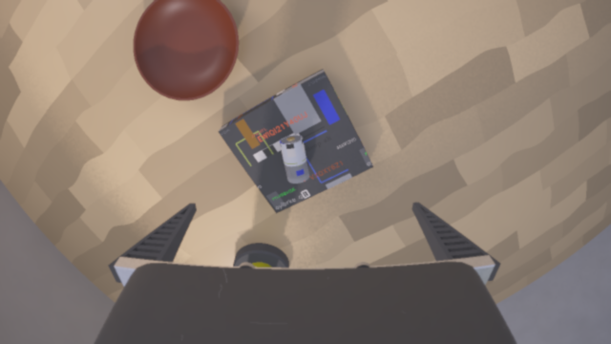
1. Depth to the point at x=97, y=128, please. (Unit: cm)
roughly 36.0 cm
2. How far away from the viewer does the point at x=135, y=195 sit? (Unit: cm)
roughly 41.1 cm
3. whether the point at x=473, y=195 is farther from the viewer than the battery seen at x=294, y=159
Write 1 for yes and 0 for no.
1
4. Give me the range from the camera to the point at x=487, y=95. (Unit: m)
roughly 0.348 m
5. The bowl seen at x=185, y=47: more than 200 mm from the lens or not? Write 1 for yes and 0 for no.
1
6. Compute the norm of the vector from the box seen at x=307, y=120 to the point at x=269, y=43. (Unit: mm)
roughly 99 mm
